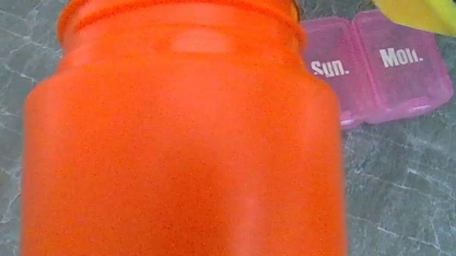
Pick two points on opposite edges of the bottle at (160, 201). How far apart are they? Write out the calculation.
Actual size ≈ 4.8 cm
Endpoints: (22, 201), (343, 201)
Size in the image = 343 − 22 = 321 px
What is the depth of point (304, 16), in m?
0.180
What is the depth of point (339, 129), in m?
0.068
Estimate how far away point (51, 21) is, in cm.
17.5
